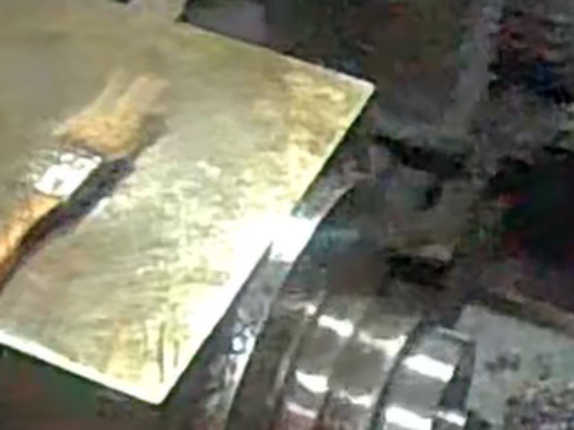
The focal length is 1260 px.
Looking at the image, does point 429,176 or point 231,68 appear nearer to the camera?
point 231,68

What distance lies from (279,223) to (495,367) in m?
0.714

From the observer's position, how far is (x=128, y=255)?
1.290 feet

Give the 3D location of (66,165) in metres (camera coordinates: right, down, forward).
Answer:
(-0.070, -0.016, 0.409)

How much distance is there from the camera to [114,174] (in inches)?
16.10

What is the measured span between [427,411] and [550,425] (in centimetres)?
12.8

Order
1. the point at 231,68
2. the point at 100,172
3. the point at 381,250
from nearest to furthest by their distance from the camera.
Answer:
the point at 100,172 < the point at 231,68 < the point at 381,250

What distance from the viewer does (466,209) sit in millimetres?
690

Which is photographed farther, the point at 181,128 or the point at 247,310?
the point at 181,128

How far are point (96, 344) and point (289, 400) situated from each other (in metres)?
0.077

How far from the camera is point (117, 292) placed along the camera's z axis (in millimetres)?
385

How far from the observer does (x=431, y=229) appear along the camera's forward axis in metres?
0.675

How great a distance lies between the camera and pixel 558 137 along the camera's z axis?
85.4 cm

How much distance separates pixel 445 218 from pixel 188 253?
0.310 metres

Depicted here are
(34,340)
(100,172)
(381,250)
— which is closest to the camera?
(34,340)

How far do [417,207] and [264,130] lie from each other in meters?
0.253

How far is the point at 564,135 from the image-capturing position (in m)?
0.855

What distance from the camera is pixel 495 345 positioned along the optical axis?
3.640 feet

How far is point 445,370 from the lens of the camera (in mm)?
418

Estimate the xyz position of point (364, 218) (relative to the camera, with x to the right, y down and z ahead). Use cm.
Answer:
(3.9, 0.2, 64.4)

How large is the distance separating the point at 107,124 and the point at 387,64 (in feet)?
0.832

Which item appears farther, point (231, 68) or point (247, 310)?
point (231, 68)

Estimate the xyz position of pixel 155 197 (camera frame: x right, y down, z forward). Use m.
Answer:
(-0.042, -0.006, 0.406)
